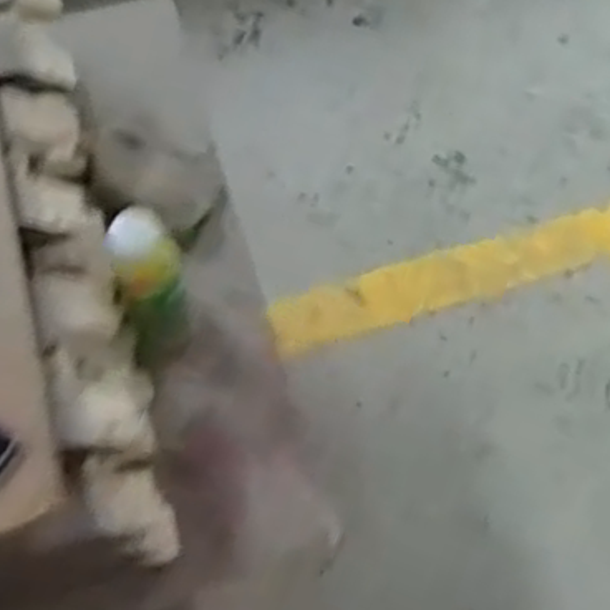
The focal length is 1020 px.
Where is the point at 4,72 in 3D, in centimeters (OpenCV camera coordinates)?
(-27.1, -21.3, 96.3)

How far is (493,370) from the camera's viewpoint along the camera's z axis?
1673mm

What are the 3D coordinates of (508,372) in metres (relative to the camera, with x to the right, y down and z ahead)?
(0.338, 0.112, 1.676)

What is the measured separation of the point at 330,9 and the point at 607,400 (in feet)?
3.143

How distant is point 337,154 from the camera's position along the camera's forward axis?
6.069 feet

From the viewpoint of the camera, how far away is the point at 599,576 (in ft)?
4.995

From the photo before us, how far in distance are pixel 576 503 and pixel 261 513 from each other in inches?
31.08

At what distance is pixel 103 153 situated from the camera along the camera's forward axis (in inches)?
42.41

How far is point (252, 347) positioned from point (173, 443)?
0.386 ft

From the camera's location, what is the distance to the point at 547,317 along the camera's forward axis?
1.707m

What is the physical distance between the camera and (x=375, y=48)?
1.982 metres

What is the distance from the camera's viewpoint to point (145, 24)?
1.097 meters

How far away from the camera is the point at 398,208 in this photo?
1.800 m

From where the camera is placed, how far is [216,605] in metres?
1.147

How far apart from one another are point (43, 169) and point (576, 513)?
38.32 inches

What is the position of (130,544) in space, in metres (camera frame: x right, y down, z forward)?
(-0.142, 0.197, 0.877)

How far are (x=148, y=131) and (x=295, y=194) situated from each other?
28.77 inches
